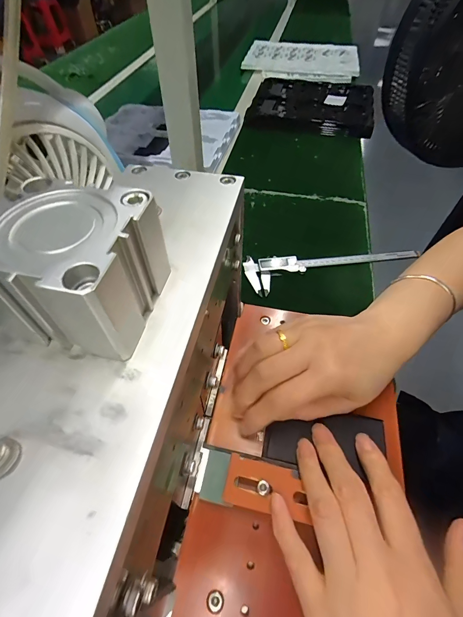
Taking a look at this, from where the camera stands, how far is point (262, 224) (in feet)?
1.97

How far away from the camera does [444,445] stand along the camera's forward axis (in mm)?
305

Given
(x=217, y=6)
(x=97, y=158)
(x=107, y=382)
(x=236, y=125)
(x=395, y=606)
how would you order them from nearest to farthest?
1. (x=107, y=382)
2. (x=395, y=606)
3. (x=97, y=158)
4. (x=236, y=125)
5. (x=217, y=6)

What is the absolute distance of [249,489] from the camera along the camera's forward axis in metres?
0.20

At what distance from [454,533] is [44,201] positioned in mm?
279

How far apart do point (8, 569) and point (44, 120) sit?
1.135 feet

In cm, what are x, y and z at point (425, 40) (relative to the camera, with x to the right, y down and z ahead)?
(30.2, -41.7, 48.1)

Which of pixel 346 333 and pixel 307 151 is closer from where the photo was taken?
pixel 346 333

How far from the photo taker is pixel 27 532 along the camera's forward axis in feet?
0.28

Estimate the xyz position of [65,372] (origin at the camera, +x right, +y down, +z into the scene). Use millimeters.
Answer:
(-62, 24, 115)

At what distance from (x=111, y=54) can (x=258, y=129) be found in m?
0.79

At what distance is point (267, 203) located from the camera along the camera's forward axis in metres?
0.58

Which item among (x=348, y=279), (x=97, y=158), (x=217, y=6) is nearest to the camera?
(x=97, y=158)

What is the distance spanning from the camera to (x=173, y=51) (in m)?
0.37

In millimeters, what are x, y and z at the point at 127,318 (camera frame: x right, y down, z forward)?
(-35, 3, 105)

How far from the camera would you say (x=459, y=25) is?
45.3 centimetres

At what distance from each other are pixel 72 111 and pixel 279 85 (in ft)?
2.60

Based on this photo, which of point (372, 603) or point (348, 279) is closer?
point (372, 603)

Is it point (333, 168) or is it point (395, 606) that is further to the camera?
point (333, 168)

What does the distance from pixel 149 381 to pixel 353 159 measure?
2.690 ft

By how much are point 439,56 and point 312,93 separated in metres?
0.42

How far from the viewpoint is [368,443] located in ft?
0.70

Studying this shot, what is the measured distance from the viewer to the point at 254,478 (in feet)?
0.67
